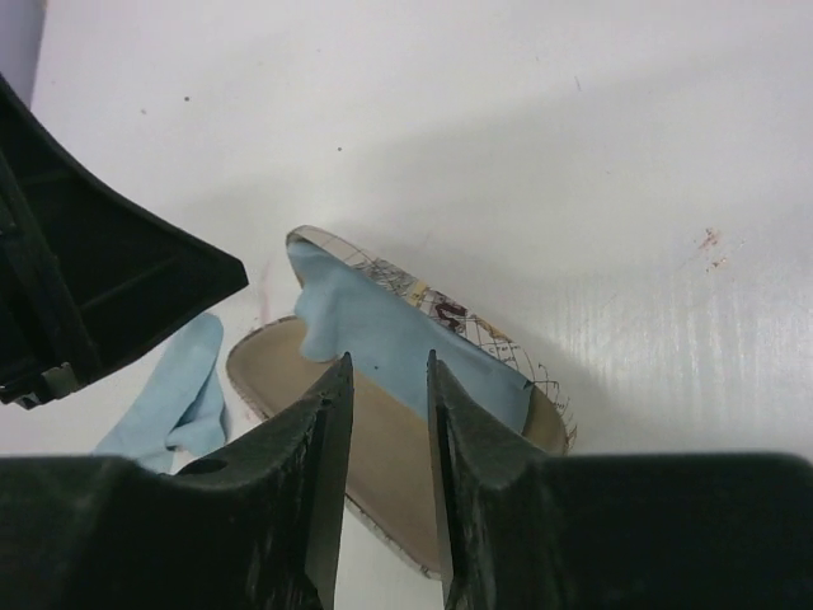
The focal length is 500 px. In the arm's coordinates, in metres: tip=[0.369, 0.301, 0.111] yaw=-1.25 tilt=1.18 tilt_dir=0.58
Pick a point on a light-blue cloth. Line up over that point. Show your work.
Light-blue cloth: at (351, 317)
Spot straight below the gripper: (479, 387)
Offset right in the picture ≈ -0.067 m
Offset up in the picture ≈ 0.038 m
Picture right, in the arm's axes = (cos(yaw), sin(yaw)) = (cos(-1.25), sin(-1.25)) = (0.315, -0.949)
Picture up, in the arm's axes = (-sin(yaw), cos(yaw)) = (0.949, 0.315)
Move = offset right × picture right + offset up × picture up = -0.067 × (0.315, -0.949) + 0.038 × (0.949, 0.315) = (0.015, 0.076) m
Goal = tip + move = (0.369, 0.301) + (0.015, 0.076) = (0.384, 0.377) m
Length of the move = √(0.015² + 0.076²) = 0.077 m
Lined up already (within 0.02 m)? 0.077 ≥ 0.02, so no
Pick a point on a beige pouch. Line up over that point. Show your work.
Beige pouch: at (390, 494)
Spot straight below the gripper: (479, 387)
Offset right in the picture ≈ -0.035 m
Offset up in the picture ≈ -0.042 m
Picture right, in the arm's axes = (cos(yaw), sin(yaw)) = (cos(-1.25), sin(-1.25)) = (0.315, -0.949)
Picture up, in the arm's axes = (-sin(yaw), cos(yaw)) = (0.949, 0.315)
Move = offset right × picture right + offset up × picture up = -0.035 × (0.315, -0.949) + (-0.042) × (0.949, 0.315) = (-0.051, 0.020) m
Goal = tip + move = (0.369, 0.301) + (-0.051, 0.020) = (0.318, 0.321) m
Length of the move = √((-0.051)² + 0.020²) = 0.055 m
Lined up already (within 0.02 m)? 0.055 ≥ 0.02, so no
